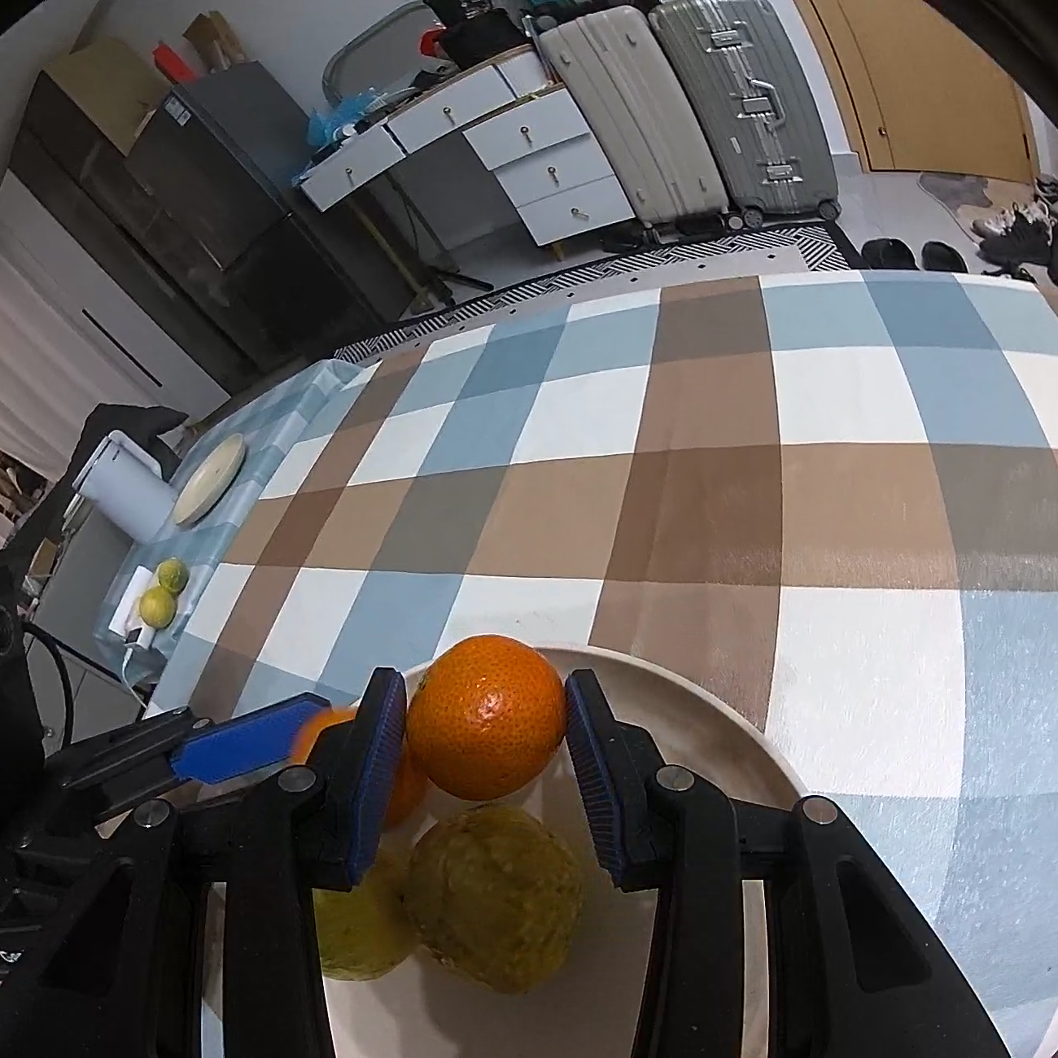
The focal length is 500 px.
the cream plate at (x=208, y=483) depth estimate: 76.6 centimetres
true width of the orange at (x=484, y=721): 3.5 centimetres
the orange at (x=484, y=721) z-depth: 10.3 centimetres
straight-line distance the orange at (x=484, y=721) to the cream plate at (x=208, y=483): 83.5 centimetres
